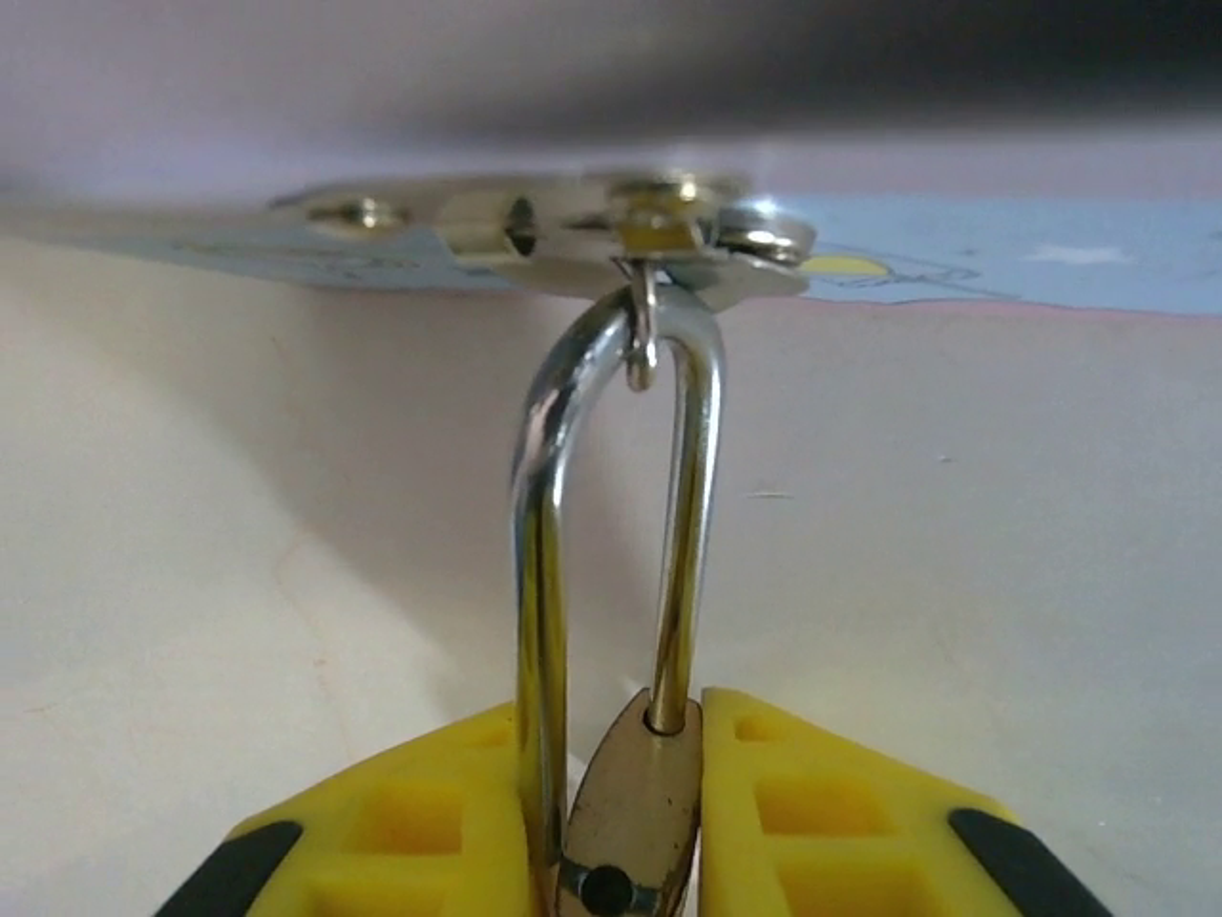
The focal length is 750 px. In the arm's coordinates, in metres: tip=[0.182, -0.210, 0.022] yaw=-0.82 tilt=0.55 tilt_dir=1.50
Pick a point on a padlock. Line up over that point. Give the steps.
Padlock: at (629, 812)
Spot straight below the gripper: (624, 737)
Error right in the image: about 0.006 m
Error up in the image: about 0.000 m
Image right, in the arm's axes = (cos(yaw), sin(yaw)) = (cos(-0.82), sin(-0.82)) = (0.682, -0.731)
Image up, in the arm's axes = (-sin(yaw), cos(yaw)) = (0.731, 0.682)
Move = error right * image right + error up * image up = 0.006 * (0.682, -0.731) + 0.000 * (0.731, 0.682) = (0.004, -0.004) m
Goal = tip + move = (0.182, -0.210) + (0.004, -0.004) = (0.186, -0.214) m
Length of the move = sqrt(0.004^2 + (-0.004)^2) = 0.006 m
Lined up to begin with (within 0.02 m)? 0.006 < 0.02, so yes
